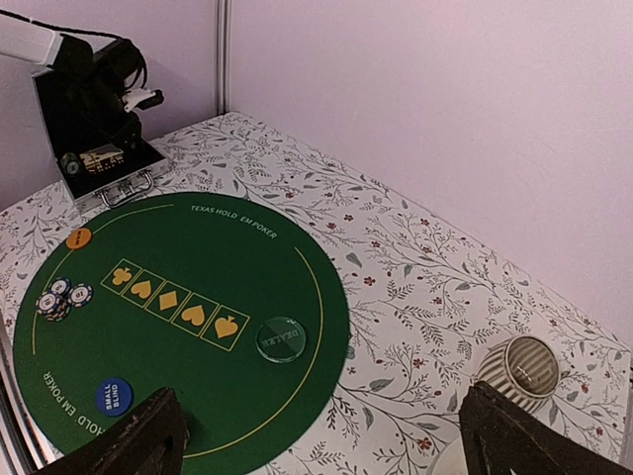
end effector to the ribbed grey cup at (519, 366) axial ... 185 millimetres
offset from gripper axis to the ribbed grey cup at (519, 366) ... Right by 255 millimetres, then down by 212 millimetres
